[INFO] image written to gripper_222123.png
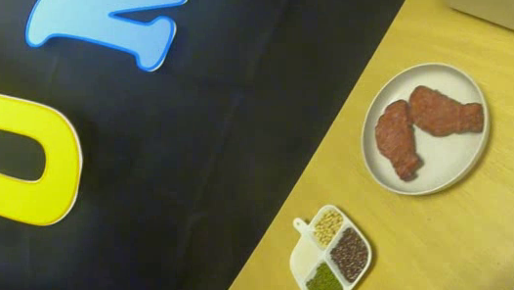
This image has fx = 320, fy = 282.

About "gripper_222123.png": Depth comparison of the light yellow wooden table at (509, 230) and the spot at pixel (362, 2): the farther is the spot at pixel (362, 2).
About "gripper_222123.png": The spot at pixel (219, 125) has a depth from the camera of 58.8 cm.
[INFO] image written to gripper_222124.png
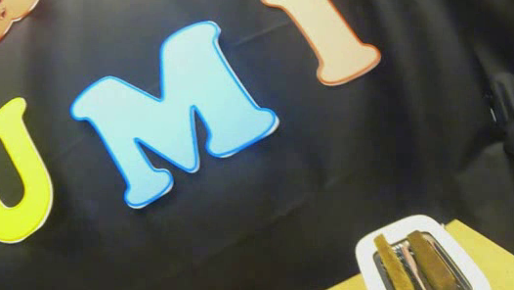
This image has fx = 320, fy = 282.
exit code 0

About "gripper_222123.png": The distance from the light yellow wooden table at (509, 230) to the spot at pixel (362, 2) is 54.9 cm.
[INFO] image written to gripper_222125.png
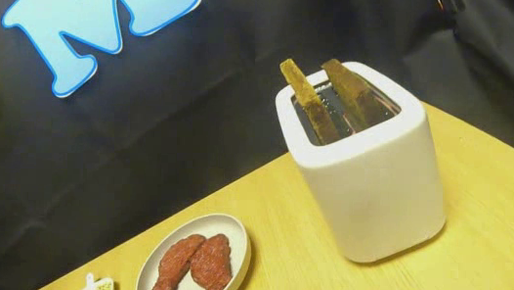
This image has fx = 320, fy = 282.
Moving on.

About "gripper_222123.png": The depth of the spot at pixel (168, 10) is 49.6 cm.
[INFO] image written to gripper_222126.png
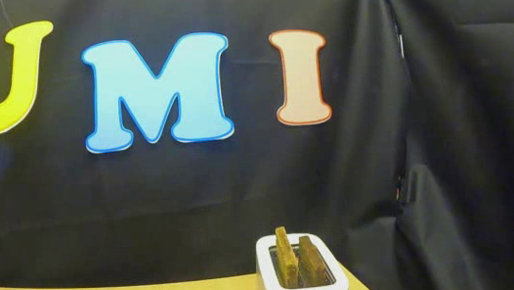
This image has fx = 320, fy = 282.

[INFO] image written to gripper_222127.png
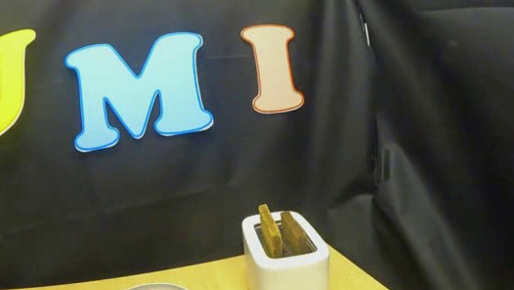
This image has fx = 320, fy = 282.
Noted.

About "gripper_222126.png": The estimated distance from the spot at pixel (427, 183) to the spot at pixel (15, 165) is 110.4 cm.
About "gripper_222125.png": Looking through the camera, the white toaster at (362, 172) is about 22.8 cm away.
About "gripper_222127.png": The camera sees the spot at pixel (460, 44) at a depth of 70.2 cm.
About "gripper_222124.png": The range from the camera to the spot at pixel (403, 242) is 34.9 cm.
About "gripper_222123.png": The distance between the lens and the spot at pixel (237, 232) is 67.2 cm.
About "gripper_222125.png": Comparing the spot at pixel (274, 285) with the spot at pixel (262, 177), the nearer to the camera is the spot at pixel (274, 285).
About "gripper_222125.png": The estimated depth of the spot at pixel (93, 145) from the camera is 57.8 cm.
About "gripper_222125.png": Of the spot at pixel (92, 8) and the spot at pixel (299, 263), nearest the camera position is the spot at pixel (299, 263).
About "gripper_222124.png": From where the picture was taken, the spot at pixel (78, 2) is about 58.1 cm away.
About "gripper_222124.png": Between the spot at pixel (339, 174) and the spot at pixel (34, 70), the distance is 73.4 cm.
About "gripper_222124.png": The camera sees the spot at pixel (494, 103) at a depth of 61.5 cm.
